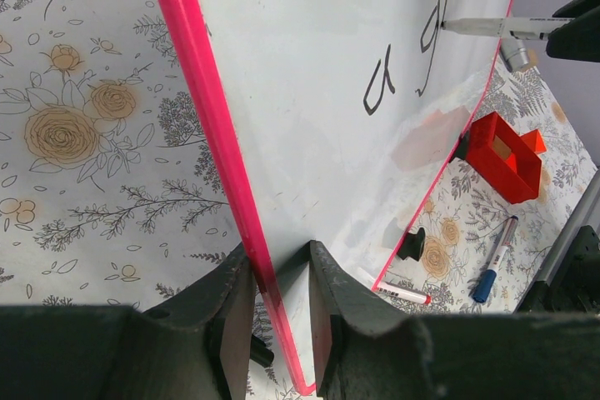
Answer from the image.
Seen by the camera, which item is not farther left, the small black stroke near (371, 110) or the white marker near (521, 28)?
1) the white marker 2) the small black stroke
1)
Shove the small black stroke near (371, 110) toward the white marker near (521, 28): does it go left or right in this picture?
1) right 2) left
1)
